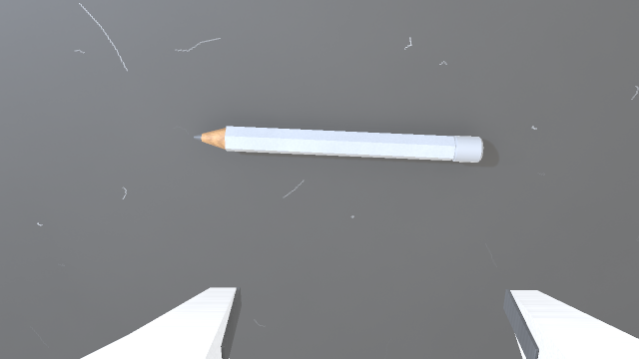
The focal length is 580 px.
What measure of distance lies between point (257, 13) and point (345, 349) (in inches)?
6.42

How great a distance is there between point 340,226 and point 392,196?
0.027 metres

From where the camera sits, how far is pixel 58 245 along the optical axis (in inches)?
10.18

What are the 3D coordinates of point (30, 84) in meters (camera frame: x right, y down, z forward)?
(-0.116, -0.038, 0.231)

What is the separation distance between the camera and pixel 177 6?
22.0 centimetres

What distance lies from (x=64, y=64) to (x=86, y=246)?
0.269ft

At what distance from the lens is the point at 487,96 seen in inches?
9.23

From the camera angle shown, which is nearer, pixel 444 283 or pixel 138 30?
pixel 138 30

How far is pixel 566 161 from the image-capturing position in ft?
0.805

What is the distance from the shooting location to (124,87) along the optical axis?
231mm

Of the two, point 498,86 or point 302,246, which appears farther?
point 302,246

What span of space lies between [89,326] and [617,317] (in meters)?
0.253

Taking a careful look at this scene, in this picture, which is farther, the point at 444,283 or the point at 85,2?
the point at 444,283

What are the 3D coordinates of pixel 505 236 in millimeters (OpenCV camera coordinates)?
(84, 26, 259)

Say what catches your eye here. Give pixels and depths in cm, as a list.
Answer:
- pencil (345, 144): 23.1 cm

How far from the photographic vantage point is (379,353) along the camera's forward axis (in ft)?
0.928

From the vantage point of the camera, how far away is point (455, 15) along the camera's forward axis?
0.222m

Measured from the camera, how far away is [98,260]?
262mm
